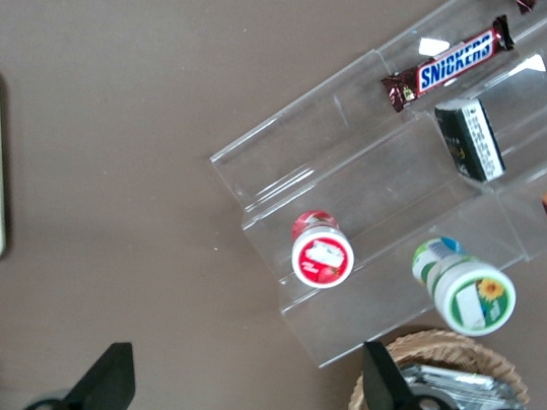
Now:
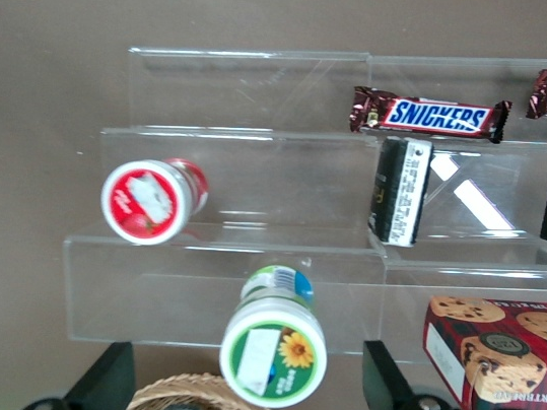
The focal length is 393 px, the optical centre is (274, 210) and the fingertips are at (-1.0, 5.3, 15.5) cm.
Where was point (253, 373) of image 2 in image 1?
[472, 317]
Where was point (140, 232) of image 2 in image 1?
[331, 278]
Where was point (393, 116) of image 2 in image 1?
[423, 83]
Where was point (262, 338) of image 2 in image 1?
[466, 294]
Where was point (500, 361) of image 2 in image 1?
out of view
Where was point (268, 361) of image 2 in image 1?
[477, 305]
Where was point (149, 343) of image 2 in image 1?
[371, 339]
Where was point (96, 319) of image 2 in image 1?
[329, 345]
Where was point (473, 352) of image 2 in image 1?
out of view
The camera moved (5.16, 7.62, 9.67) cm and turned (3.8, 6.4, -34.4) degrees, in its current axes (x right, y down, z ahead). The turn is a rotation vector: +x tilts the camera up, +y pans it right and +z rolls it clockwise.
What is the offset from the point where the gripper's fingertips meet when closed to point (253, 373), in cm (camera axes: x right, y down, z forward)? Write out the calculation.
In image 1: (472, 317)
Lens distortion: small
Corrected for the turn = (472, 317) rotated by (-3.8, -6.4, 34.4) degrees = (327, 420)
Shift in x = 327 - 253 = 74 px
Pixels from centre = 327 - 274 = 53 px
Depth = (focal length * move right - pixels from centre * move ahead) / shift = (393 * 5.16 - 53 * 9.67) / 74 = (2027.88 - 512.51) / 74 = 1515.37 / 74 = 20.5 cm
Right of the camera = (x - centre x) * depth / focal length = (253 - 274) * 20.5 / 393 = -1.1 cm
Down from the camera = (y - centre y) * depth / focal length = (373 - 210) * 20.5 / 393 = 8.5 cm
From the fingertips = (right, down, depth) - fingertips = (-1.1, 8.5, 20.5) - (-1.0, 5.3, 15.5) = (-0.1, 3.2, 5.0) cm
Between the fingers? no
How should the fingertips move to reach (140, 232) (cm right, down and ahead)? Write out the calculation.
In image 1: (331, 278)
Lens distortion: small
Corrected for the turn = (331, 278) rotated by (-3.8, -6.4, 34.4) degrees = (233, 311)
Shift in x = 233 - 140 = 93 px
Pixels from centre = 233 - 274 = -41 px
Depth = (focal length * move right - pixels from centre * move ahead) / shift = (393 * 5.16 - (-41) * 9.67) / 93 = (2027.88 - (-396.47)) / 93 = 2424.35 / 93 = 26.1 cm
Right of the camera = (x - centre x) * depth / focal length = (140 - 274) * 26.1 / 393 = -8.9 cm
Down from the camera = (y - centre y) * depth / focal length = (232 - 210) * 26.1 / 393 = 1.5 cm
From the fingertips = (right, down, depth) - fingertips = (-8.9, 1.5, 26.1) - (-1.0, 5.3, 15.5) = (-7.9, -3.8, 10.6) cm
Between the fingers? no
